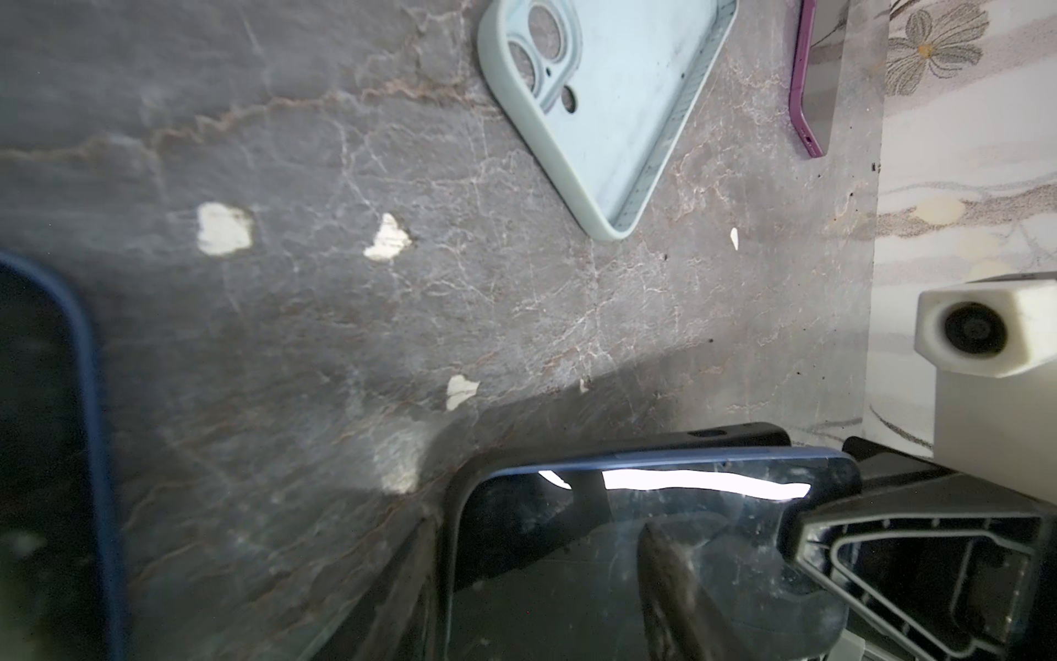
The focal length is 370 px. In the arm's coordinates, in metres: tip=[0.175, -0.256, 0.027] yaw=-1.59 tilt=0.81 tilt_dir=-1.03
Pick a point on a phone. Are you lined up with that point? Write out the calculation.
Phone: pixel (809, 113)
Where the gripper would land if lowered straight down: (514, 522)
Error right in the picture: about 0.258 m
Error up in the picture: about 0.178 m
Picture right, in the arm's axes = (cos(yaw), sin(yaw)) = (cos(-1.59), sin(-1.59)) = (-0.019, -1.000)
Picture up, in the arm's axes = (-sin(yaw), cos(yaw)) = (1.000, -0.019)
Move = error right * picture right + error up * picture up = 0.258 * (-0.019, -1.000) + 0.178 * (1.000, -0.019) = (0.173, -0.261) m
New position = tip + move = (0.175, -0.256) + (0.173, -0.261) = (0.348, -0.517) m
Distance to move = sqrt(0.173^2 + (-0.261)^2) = 0.313 m
Lined up (within 0.02 m)? 0.313 >= 0.02, so no
